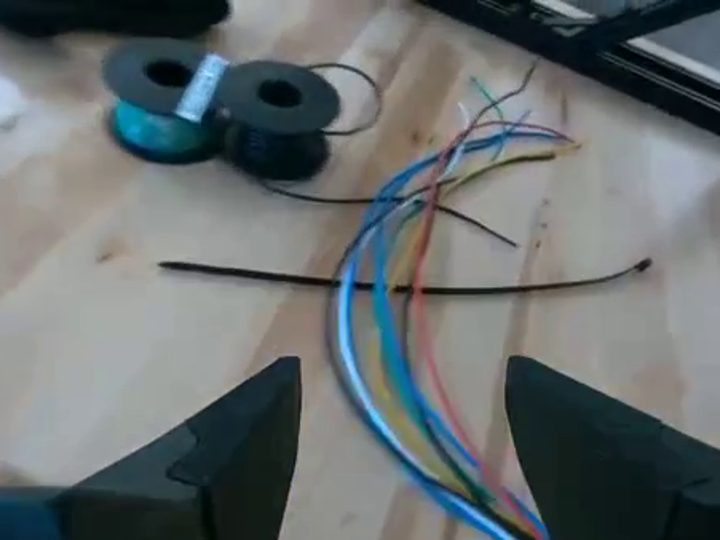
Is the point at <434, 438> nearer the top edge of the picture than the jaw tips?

no

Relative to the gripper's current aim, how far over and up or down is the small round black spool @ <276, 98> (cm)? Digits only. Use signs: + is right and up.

[-5.5, 5.9]

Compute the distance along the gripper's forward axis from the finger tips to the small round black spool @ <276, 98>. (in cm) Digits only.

21.7

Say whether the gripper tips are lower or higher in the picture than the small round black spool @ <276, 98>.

lower

